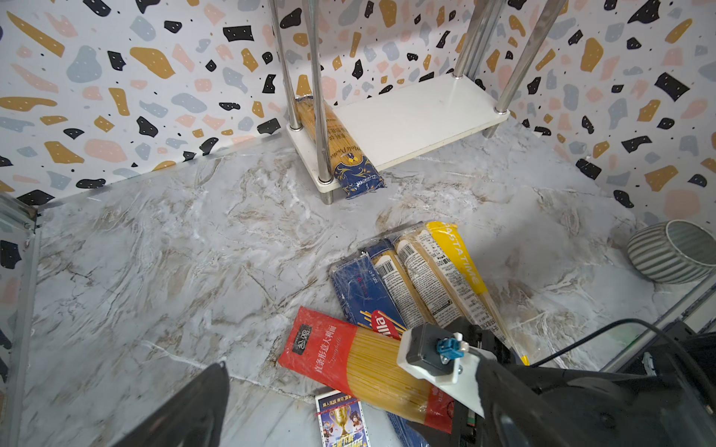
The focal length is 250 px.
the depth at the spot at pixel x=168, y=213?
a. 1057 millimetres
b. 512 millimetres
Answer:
b. 512 millimetres
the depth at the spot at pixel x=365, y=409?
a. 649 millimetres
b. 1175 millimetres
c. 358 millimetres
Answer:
c. 358 millimetres
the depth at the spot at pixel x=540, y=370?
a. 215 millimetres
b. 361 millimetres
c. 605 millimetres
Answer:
a. 215 millimetres
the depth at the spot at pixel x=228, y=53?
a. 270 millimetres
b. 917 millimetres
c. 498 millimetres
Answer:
c. 498 millimetres
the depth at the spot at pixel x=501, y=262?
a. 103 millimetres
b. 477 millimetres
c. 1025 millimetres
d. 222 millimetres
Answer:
b. 477 millimetres
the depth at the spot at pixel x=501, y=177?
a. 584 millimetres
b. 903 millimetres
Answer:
a. 584 millimetres
